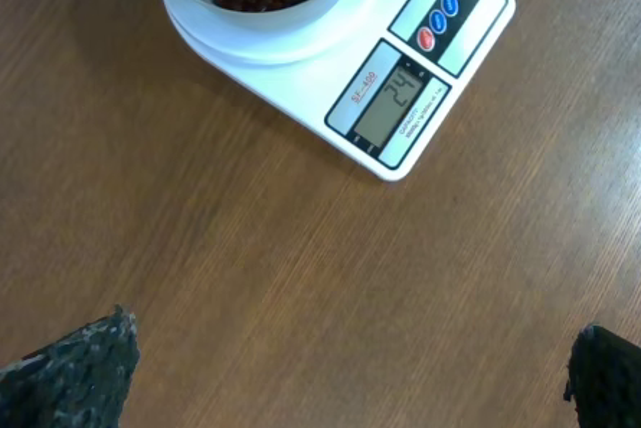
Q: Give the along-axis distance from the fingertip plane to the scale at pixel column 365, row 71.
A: The gripper's remaining advance to be level with the scale at pixel column 365, row 71 is 22.7 cm.
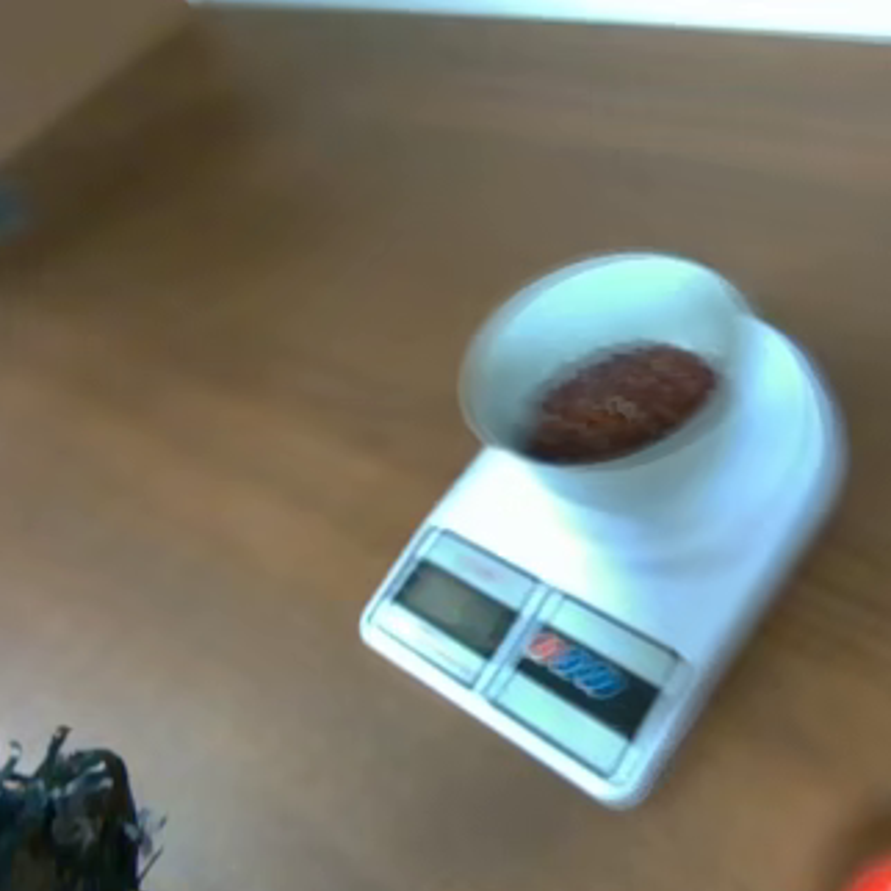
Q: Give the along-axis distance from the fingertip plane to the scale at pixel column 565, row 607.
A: The gripper's remaining advance to be level with the scale at pixel column 565, row 607 is 25.6 cm.
